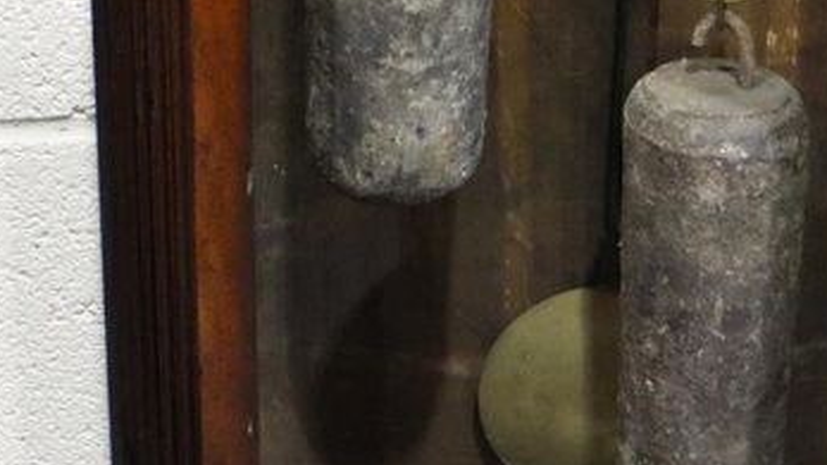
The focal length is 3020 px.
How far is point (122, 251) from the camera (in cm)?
119.3
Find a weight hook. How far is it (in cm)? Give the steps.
Position in the image: (740, 36)
Endpoints: (706, 15), (756, 72)
Size in pixels = sqrt((756 - 706)**2 + (72 - 15)**2) = 76 px
Physical size ~ 3.1 cm
Distance from the camera = focal length * physical size / size in pixels = 3020 * 3.1 / 76 = 123.2 cm
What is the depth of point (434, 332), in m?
1.383
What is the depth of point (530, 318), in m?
1.375
